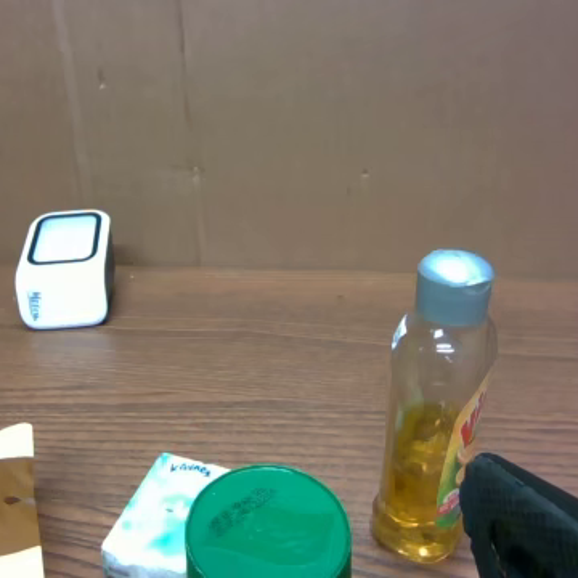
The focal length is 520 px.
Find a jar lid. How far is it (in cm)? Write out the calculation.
Pixel: (267, 522)
Opposite edges: (187, 521), (347, 521)
Apparent size = 347 - 187 = 160 px
Physical size ≈ 6.4 cm
Distance = focal length × physical size / apparent size = 520 × 6.4 / 160 = 20.8 cm
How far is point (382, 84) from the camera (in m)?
0.526
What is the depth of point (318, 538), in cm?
20.0
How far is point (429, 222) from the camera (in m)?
0.573
